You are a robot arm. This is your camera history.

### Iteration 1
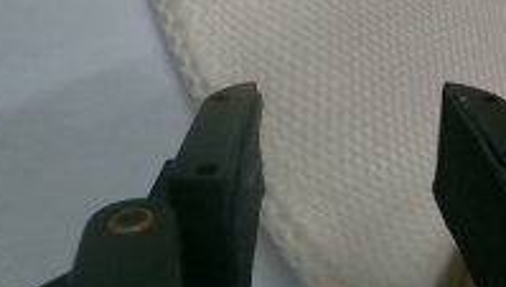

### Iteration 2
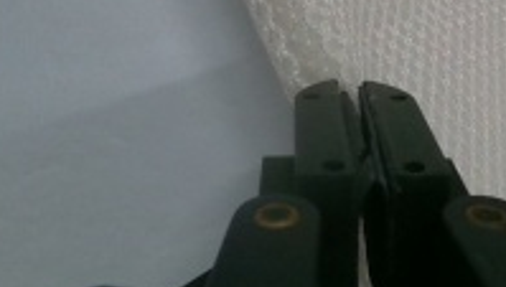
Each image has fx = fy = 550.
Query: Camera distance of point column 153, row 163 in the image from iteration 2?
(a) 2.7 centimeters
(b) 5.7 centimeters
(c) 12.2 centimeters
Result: c
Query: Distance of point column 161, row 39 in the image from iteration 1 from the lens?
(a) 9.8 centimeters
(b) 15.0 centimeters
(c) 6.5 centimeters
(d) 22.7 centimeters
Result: b
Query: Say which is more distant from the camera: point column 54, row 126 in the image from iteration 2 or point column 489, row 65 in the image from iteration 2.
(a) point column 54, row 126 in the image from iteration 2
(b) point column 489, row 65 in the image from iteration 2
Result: b
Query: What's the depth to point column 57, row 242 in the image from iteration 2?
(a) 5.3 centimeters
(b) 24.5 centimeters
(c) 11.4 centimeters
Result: c
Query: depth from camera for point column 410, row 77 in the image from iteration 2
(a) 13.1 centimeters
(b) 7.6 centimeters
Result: a
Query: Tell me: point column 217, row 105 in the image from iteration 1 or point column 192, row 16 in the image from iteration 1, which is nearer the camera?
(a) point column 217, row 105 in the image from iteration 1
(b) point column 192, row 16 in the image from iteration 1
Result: a
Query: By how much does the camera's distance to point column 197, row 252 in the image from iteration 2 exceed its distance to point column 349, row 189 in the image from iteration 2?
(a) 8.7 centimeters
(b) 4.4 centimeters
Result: b
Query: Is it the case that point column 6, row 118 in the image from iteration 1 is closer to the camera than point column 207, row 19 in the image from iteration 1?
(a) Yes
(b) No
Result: a
